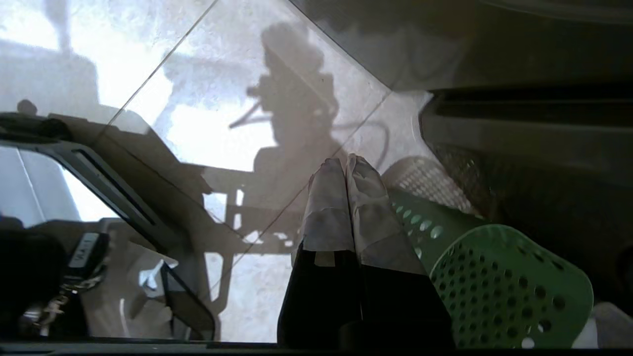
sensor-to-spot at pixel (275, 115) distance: 60.1 centimetres
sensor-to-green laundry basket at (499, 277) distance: 56.8 centimetres
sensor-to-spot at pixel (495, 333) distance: 52.6 centimetres
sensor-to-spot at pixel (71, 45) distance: 51.1 centimetres
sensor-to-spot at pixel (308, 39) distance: 58.3 centimetres
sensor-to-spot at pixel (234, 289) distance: 67.0 centimetres
